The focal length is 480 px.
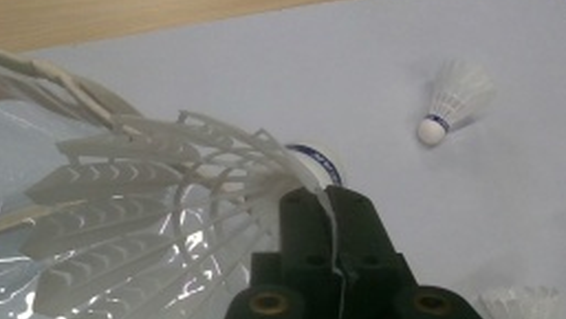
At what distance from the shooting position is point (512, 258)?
453mm

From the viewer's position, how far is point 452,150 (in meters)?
0.485

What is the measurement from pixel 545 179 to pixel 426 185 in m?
0.146

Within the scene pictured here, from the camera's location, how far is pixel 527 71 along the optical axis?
563mm

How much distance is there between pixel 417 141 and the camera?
0.477m

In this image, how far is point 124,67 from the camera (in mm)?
417

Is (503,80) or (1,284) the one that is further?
(503,80)

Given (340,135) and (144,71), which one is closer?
(144,71)

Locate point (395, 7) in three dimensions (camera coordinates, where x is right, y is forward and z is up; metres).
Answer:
(0.123, 0.542, 0.166)

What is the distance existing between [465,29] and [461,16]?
0.71 inches

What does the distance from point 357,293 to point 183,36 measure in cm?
40.5

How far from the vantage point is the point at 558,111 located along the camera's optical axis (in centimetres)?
55.1

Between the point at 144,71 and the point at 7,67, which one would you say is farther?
the point at 144,71

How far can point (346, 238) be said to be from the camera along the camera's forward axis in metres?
0.093

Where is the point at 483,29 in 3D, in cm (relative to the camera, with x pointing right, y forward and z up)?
(23.2, 57.0, 14.9)

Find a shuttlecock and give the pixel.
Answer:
[170, 199]

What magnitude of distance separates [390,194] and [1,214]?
0.322 meters

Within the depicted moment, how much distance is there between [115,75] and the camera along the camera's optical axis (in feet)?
1.349
